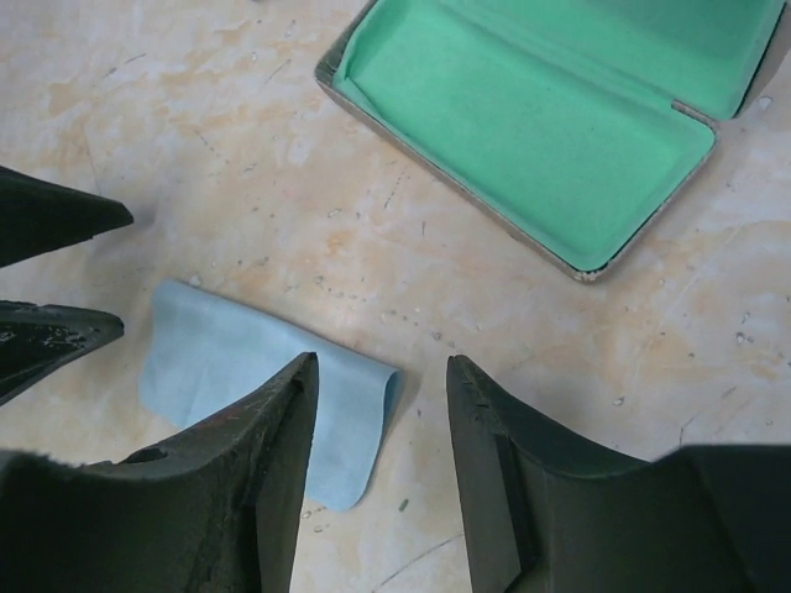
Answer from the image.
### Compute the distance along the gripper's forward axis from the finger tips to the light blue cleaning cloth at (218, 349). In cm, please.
Roughly 5.2 centimeters.

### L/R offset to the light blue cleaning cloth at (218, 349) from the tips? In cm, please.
Left 8.2 centimeters.

